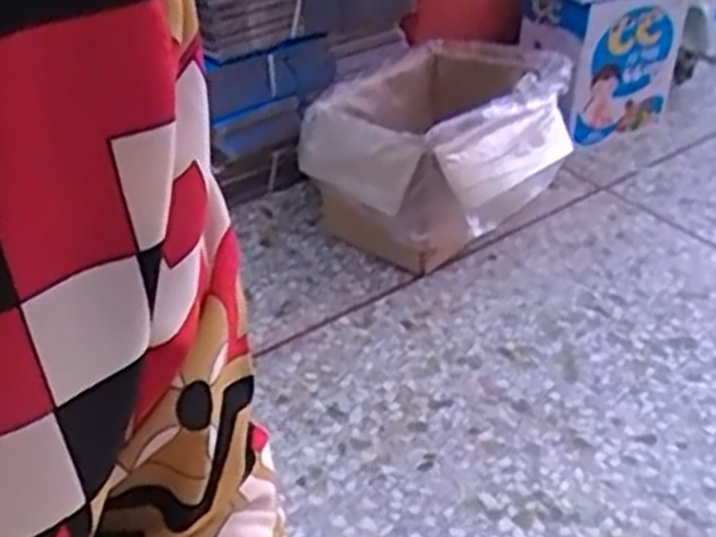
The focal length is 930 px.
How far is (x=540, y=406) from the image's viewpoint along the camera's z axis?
1.490 m

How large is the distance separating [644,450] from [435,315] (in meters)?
0.437

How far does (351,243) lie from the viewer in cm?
179.3

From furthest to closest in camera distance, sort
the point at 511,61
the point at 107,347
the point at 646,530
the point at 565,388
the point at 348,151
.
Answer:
the point at 511,61 → the point at 348,151 → the point at 565,388 → the point at 646,530 → the point at 107,347

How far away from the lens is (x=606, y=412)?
146.9cm

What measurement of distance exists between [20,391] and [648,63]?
1.859m

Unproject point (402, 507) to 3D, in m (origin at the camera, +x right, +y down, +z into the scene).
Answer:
(0.064, 0.339, 1.319)

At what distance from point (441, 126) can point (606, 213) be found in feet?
1.674

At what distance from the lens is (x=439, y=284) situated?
1.721 m

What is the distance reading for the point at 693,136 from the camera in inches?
80.72

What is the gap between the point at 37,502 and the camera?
236 mm

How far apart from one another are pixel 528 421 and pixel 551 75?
73.0 centimetres

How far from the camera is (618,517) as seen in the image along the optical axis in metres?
1.308

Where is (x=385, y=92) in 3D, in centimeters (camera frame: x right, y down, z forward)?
(5.4, -34.6, 183.4)

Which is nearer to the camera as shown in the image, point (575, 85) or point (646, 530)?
point (646, 530)

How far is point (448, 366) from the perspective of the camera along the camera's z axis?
155.2 cm

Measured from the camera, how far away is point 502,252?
178.7 cm

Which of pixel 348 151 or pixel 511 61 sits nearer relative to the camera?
pixel 348 151

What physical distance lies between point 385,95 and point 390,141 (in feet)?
0.874

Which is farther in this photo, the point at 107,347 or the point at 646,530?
the point at 646,530

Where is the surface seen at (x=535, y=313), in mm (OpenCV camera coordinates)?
(321, 81, 1676)

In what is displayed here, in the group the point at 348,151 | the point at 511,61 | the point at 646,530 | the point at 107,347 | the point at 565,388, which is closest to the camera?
the point at 107,347

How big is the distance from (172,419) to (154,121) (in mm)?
112
